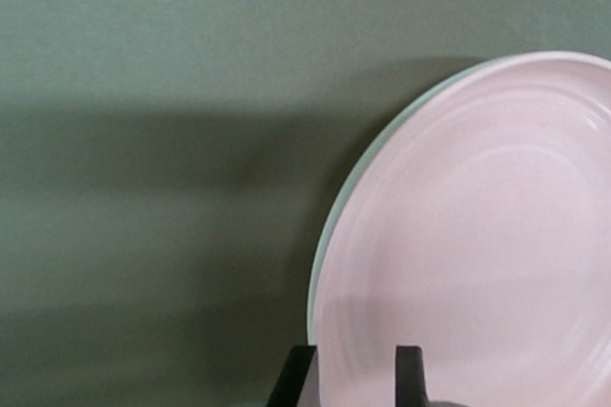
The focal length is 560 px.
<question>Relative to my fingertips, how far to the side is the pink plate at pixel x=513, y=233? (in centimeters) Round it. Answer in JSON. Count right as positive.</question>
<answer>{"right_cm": 6}</answer>
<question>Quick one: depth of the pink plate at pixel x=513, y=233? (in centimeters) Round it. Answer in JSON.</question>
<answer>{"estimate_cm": 25}</answer>
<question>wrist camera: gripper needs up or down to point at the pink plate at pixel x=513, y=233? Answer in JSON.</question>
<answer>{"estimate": "up"}</answer>
